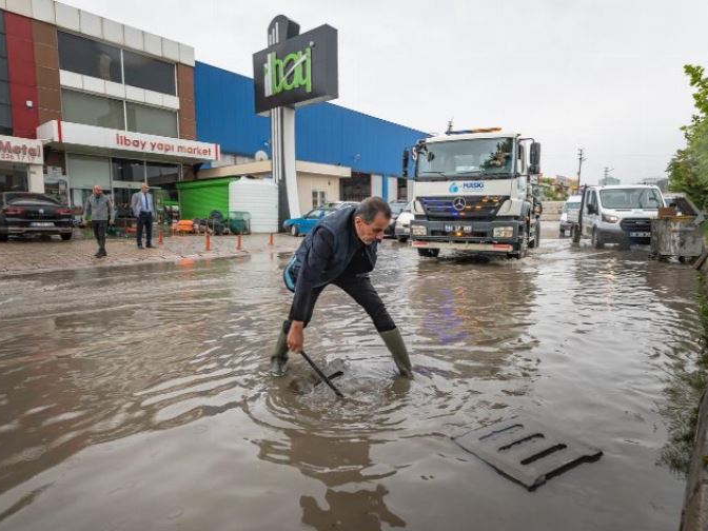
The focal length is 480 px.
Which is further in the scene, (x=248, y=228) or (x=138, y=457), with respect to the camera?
(x=248, y=228)

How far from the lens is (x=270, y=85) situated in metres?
22.8

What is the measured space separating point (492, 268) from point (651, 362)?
650 centimetres

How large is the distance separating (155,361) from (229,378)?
2.95 ft

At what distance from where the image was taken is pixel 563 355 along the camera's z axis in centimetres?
433

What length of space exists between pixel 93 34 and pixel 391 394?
24.5 metres

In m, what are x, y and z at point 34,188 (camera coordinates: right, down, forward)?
(-12.68, -3.07, 18.64)

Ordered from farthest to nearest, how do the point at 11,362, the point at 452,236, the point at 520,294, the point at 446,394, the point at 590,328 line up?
1. the point at 452,236
2. the point at 520,294
3. the point at 590,328
4. the point at 11,362
5. the point at 446,394

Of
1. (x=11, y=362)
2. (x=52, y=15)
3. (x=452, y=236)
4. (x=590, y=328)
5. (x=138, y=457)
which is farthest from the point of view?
(x=52, y=15)

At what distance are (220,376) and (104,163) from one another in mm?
21480

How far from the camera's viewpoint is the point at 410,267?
10.8 metres

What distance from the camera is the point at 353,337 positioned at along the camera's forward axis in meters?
4.97

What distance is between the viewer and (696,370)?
3989mm

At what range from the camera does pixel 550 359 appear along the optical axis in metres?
4.22

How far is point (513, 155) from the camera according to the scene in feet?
33.3

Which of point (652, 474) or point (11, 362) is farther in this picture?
point (11, 362)

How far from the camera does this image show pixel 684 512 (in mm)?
2100

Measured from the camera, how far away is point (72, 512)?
212 cm

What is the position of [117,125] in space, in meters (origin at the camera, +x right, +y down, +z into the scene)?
(-11.29, -6.66, 22.50)

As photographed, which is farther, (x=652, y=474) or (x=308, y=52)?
(x=308, y=52)

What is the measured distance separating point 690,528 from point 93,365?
13.9 feet

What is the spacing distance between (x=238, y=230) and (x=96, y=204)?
33.5ft

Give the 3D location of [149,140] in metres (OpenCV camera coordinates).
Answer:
(-9.17, -5.59, 21.14)
